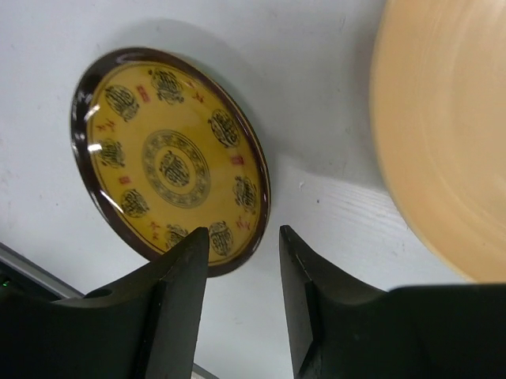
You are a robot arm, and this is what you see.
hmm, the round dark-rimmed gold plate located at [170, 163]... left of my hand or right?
It's left for the round dark-rimmed gold plate located at [170, 163].
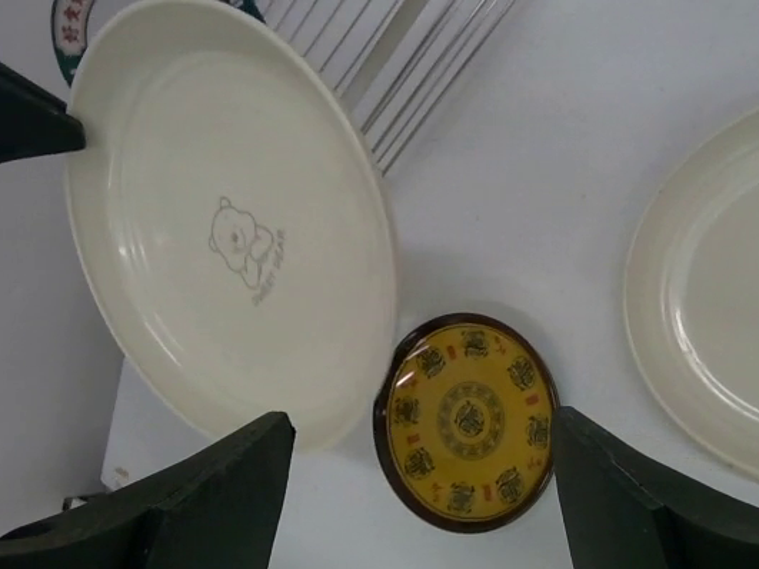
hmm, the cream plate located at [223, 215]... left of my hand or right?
It's left for the cream plate located at [223, 215].
